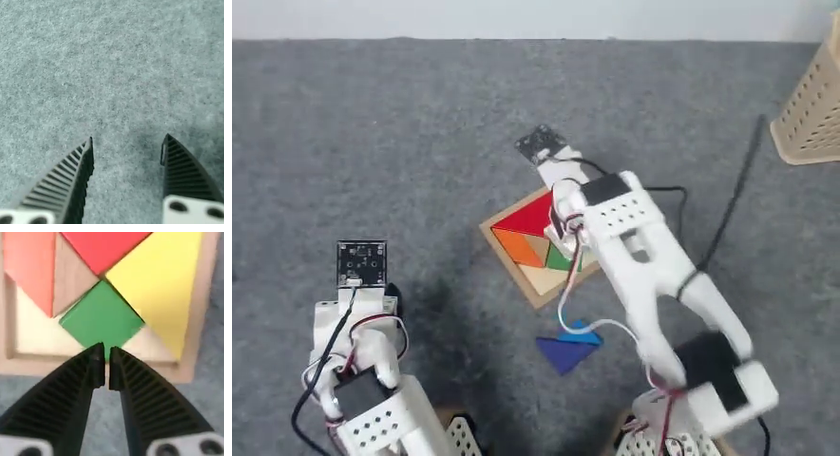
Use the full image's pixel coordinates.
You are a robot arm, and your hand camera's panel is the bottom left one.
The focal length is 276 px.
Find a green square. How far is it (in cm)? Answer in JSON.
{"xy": [102, 315], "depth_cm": 15.4}
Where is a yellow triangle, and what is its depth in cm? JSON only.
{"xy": [170, 278], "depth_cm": 15.2}
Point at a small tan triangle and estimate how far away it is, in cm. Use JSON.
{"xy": [71, 274], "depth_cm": 14.8}
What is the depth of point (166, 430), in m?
0.082
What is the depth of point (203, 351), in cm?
17.6
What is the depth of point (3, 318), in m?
0.153
